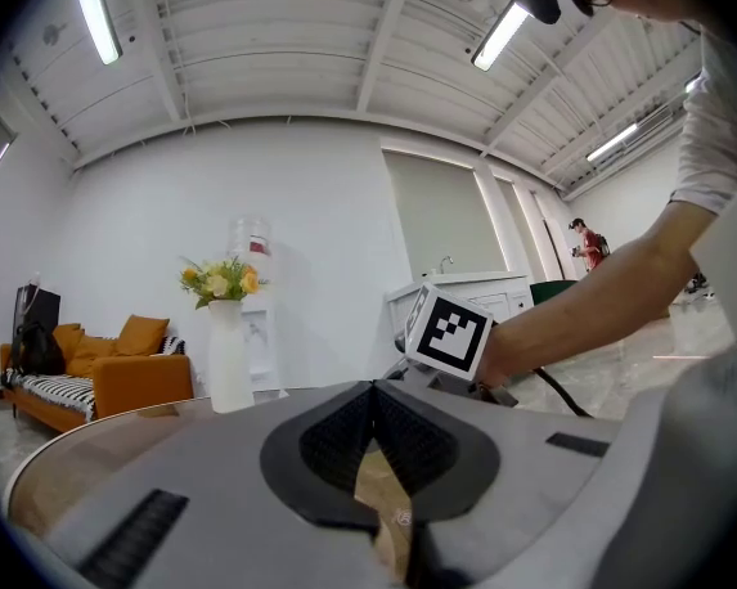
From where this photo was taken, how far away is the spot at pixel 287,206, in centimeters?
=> The depth is 138.3 cm.
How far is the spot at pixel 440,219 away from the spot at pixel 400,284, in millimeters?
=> I get 995 mm.
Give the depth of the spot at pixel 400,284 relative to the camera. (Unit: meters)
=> 1.489 m, roughly.
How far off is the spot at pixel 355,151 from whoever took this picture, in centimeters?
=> That's 168.4 cm.
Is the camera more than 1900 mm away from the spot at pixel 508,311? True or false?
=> false
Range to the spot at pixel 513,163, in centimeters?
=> Estimated at 235.8 cm.
